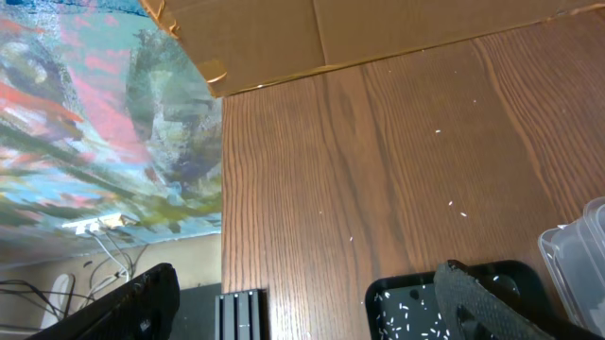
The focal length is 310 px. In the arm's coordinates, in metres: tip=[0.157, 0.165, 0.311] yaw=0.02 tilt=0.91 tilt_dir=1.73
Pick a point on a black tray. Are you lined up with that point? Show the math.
Black tray: at (404, 314)
Where the gripper would land if it went straight down: (347, 307)
Gap right in the picture ≈ 0.067 m
Gap up in the picture ≈ -0.008 m
Picture right, in the arm's axes = (cos(yaw), sin(yaw)) = (cos(0.02), sin(0.02)) = (1.000, 0.020)
Picture up, in the arm's axes = (-sin(yaw), cos(yaw)) = (-0.020, 1.000)
Move = gap right × picture right + gap up × picture up = 0.067 × (1.000, 0.020) + (-0.008) × (-0.020, 1.000) = (0.067, -0.007) m
Goal = tip + move = (0.157, 0.165) + (0.067, -0.007) = (0.224, 0.158) m
Distance to move = √(0.067² + (-0.007)²) = 0.067 m
Lined up (within 0.02 m)? 0.067 ≥ 0.02, so no
